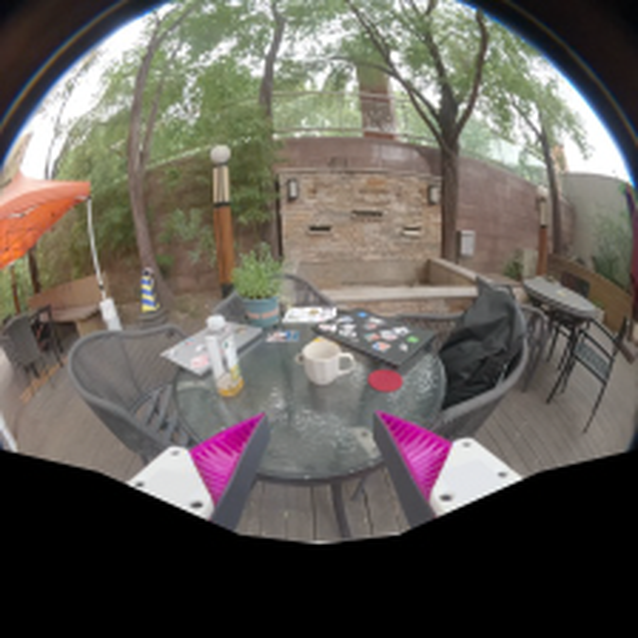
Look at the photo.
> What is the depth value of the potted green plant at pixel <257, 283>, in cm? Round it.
Approx. 90cm
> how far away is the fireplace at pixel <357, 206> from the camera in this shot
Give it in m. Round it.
Approx. 3.48m
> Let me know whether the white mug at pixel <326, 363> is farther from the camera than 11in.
Yep
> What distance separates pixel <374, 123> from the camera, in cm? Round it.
Approx. 301cm
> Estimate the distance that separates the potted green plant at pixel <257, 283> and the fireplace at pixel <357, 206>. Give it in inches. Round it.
Approx. 123in
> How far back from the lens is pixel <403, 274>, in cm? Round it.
Approx. 391cm
